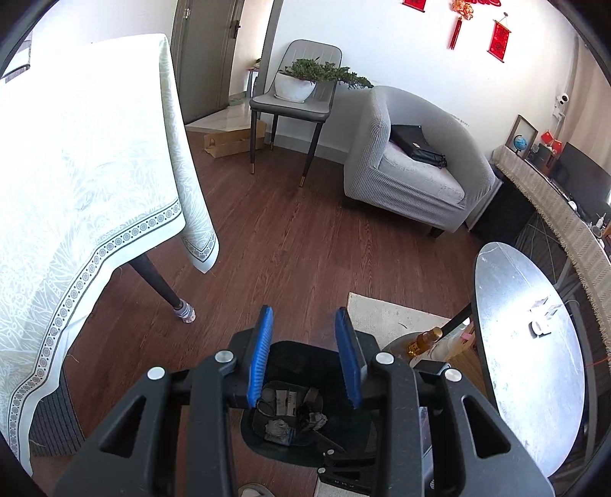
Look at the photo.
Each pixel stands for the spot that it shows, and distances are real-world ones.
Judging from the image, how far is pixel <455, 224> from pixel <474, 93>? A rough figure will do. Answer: 0.96 metres
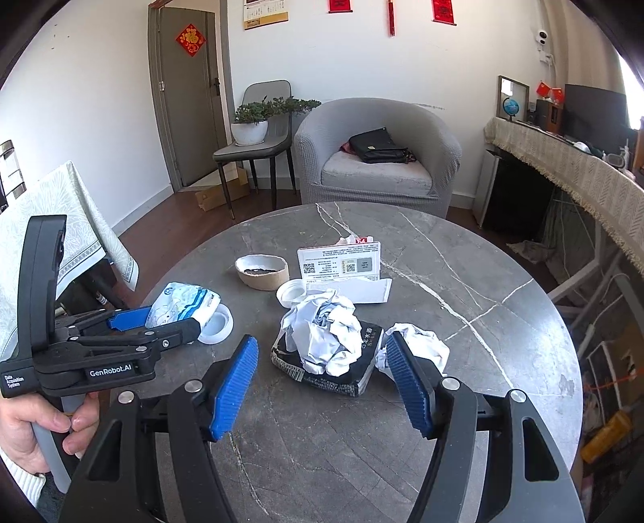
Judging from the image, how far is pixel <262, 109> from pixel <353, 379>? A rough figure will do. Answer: 1.32 metres
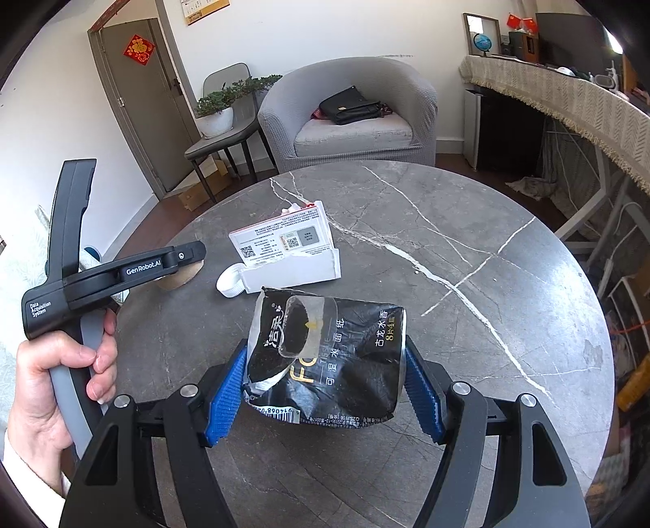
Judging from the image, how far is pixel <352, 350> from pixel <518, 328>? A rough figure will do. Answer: 0.12 metres
